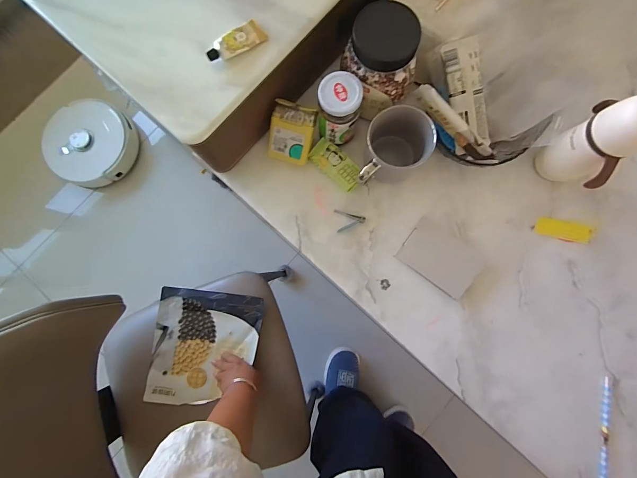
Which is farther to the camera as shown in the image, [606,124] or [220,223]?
[220,223]

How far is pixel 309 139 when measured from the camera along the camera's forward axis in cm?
48.9

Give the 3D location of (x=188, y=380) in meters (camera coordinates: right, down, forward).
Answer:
(-0.323, 0.352, 0.785)

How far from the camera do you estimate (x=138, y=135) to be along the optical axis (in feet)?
4.690

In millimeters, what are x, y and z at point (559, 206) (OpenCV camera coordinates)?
(391, -53, 511)

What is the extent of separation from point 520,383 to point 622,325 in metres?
0.183

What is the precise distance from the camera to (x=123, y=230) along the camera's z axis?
196.7 centimetres

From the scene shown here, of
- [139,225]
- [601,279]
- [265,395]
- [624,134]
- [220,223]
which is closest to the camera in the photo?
[624,134]

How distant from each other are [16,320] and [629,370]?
100.3cm

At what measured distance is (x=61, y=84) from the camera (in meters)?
1.527

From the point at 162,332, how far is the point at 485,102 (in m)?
0.854

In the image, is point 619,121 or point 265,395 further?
point 265,395

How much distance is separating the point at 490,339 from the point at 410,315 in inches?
5.09

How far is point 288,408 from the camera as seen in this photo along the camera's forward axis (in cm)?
78.2

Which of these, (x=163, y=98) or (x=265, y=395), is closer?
(x=163, y=98)

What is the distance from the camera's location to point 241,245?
242.6cm

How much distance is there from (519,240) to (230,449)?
0.511 meters

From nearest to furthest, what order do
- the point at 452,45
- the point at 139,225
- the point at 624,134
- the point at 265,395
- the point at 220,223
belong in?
the point at 624,134, the point at 452,45, the point at 265,395, the point at 139,225, the point at 220,223

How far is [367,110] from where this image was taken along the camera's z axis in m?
0.493

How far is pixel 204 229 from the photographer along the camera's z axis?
231.4 centimetres

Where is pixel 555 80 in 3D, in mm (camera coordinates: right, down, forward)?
(347, -232, 461)

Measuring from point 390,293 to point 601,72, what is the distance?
486 mm

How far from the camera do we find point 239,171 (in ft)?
1.759
